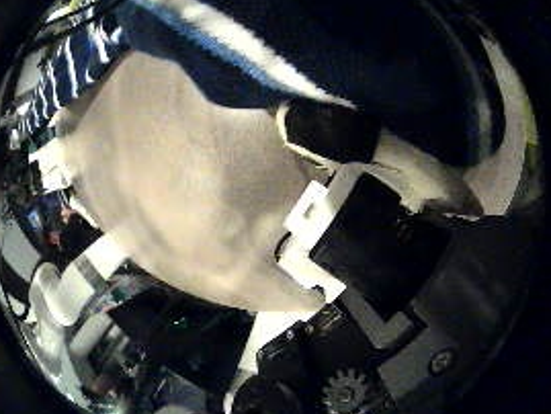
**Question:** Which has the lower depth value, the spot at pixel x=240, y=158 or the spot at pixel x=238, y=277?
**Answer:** the spot at pixel x=240, y=158

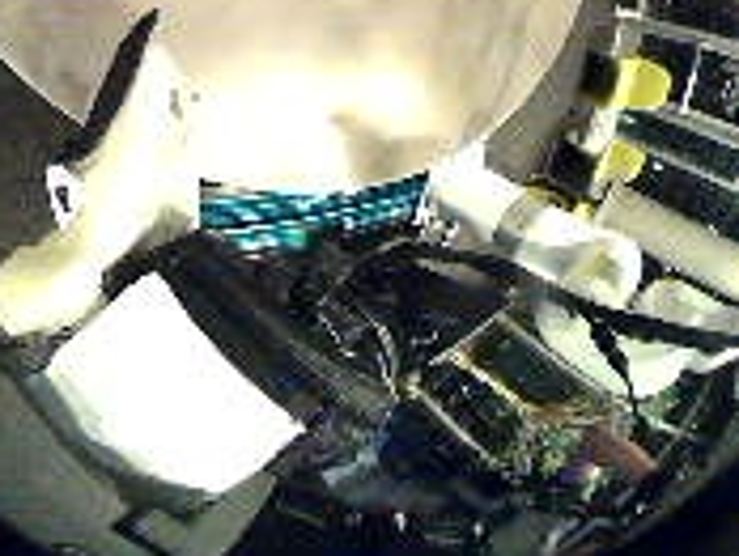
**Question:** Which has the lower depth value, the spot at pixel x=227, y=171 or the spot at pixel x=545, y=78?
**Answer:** the spot at pixel x=227, y=171

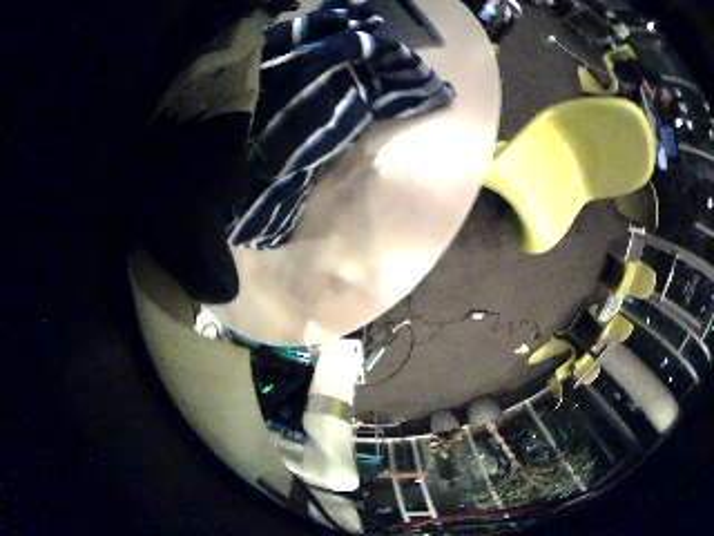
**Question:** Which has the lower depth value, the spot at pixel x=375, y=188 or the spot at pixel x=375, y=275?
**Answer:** the spot at pixel x=375, y=188

